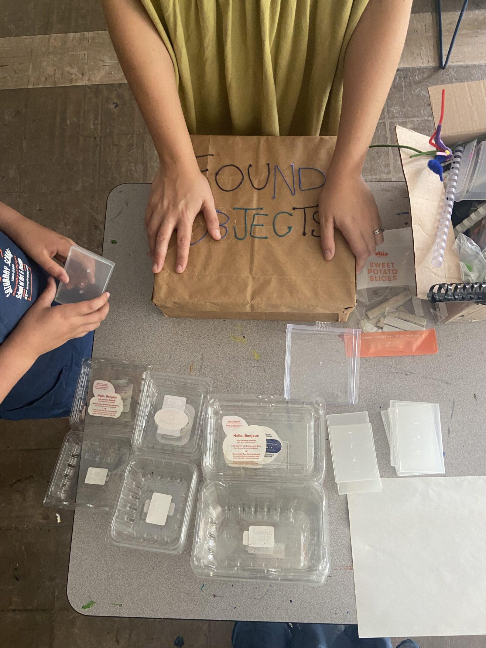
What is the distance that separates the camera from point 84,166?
1.93 metres

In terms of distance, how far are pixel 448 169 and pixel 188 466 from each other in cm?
81

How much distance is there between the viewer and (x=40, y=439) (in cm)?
167

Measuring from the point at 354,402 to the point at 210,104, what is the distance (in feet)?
2.40

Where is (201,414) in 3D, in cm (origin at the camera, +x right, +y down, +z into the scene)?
(-9, 19, 92)

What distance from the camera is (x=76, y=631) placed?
1.50 meters

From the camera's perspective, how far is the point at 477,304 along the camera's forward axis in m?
0.81

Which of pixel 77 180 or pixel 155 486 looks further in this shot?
pixel 77 180

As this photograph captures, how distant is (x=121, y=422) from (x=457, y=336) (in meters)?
0.75

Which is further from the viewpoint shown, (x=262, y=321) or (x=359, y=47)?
(x=262, y=321)

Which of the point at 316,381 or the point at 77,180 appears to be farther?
the point at 77,180

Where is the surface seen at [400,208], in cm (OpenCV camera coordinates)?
(37, -27, 103)

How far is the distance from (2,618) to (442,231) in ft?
6.16

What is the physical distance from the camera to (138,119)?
1.95 metres

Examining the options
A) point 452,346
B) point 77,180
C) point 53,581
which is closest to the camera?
point 452,346

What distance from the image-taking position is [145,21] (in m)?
0.78

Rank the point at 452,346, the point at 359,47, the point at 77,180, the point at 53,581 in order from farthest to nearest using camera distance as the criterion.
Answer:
the point at 77,180 → the point at 53,581 → the point at 452,346 → the point at 359,47

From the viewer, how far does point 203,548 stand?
2.81 feet

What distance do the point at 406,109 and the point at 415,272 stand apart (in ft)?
4.63

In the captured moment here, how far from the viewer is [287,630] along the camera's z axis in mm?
1357

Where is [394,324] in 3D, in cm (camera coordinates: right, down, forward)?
(33, 0, 95)

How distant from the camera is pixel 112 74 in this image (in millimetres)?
2012

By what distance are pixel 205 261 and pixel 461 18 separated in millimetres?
1913
